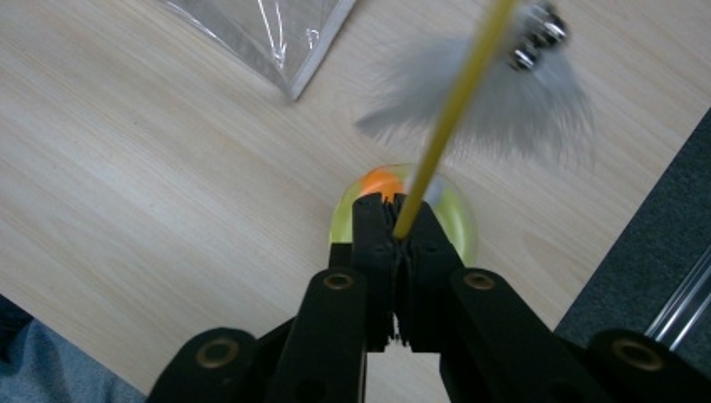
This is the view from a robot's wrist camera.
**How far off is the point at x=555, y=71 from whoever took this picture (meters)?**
0.262 meters.

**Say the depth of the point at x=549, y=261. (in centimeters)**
26.3 centimeters.

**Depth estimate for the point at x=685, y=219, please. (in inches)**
36.1 inches.

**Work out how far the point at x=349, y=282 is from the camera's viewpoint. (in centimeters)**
7.5 centimeters.

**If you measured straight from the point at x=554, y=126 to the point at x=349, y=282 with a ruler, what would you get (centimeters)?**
24.8 centimeters.

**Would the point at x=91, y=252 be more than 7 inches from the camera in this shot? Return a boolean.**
True

